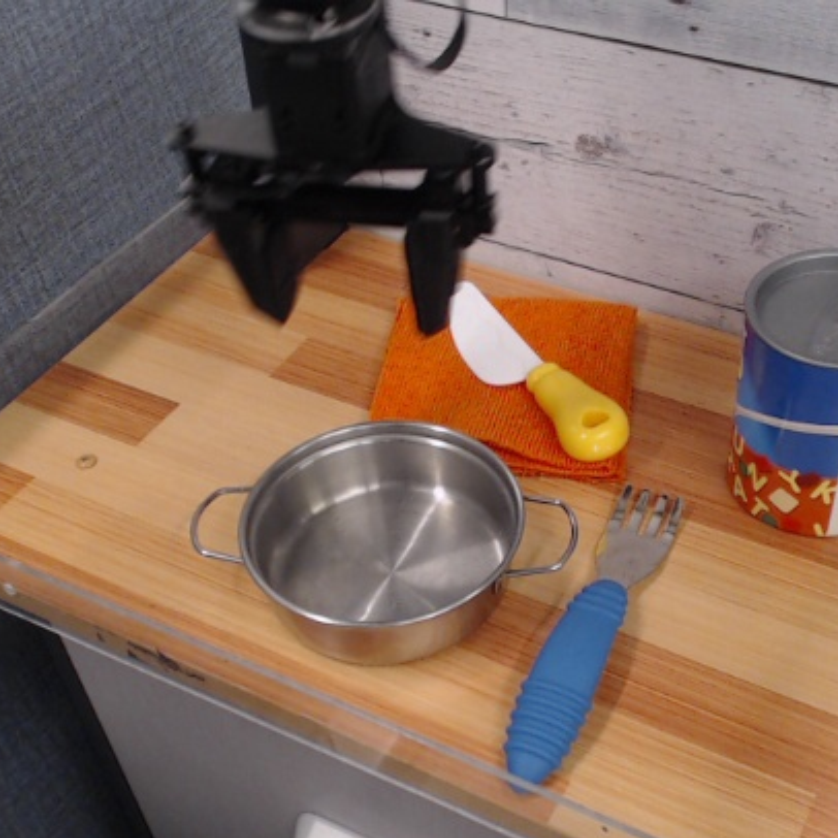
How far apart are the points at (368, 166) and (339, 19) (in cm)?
4.7
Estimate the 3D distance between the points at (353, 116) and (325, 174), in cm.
2.2
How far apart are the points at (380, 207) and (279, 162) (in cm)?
3.4
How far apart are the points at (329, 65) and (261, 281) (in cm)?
8.5
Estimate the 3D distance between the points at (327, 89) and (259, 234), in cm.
6.3
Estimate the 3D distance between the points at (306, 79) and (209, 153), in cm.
4.6
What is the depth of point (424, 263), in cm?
39.9
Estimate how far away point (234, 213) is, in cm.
39.4
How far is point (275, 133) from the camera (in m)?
0.375
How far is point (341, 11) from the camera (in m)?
0.342
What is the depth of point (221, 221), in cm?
39.7
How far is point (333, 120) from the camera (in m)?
0.368
